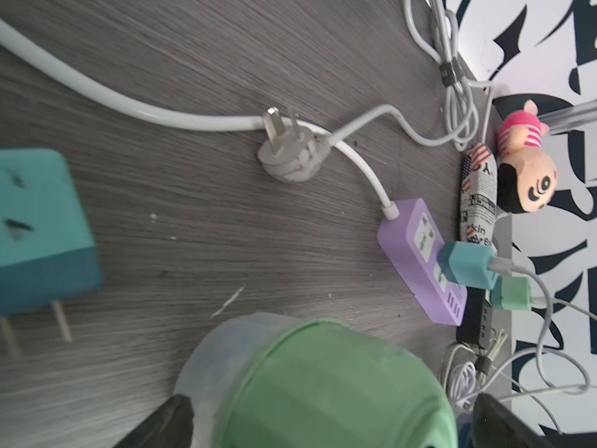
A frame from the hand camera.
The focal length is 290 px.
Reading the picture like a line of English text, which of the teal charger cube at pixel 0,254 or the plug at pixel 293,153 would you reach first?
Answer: the teal charger cube
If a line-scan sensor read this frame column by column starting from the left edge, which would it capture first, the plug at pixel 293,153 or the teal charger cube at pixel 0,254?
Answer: the teal charger cube
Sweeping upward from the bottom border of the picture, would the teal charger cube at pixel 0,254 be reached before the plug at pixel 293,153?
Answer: yes
